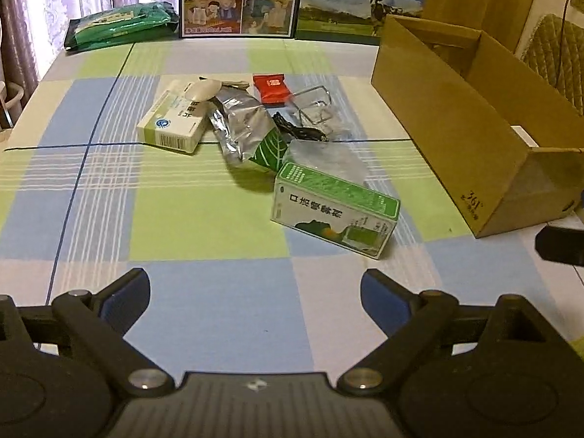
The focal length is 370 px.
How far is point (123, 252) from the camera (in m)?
0.32
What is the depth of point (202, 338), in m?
0.27
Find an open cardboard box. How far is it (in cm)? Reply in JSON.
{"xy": [481, 125], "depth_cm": 33.6}
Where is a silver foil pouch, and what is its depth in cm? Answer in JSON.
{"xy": [244, 130], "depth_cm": 40.5}
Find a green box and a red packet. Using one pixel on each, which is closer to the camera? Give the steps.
Green box: at (336, 217), depth ≈ 32.3 cm
Red packet: at (272, 88), depth ≈ 51.4 cm
Depths: 32.3 < 51.4
Answer: green box
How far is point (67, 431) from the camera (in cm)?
4.2
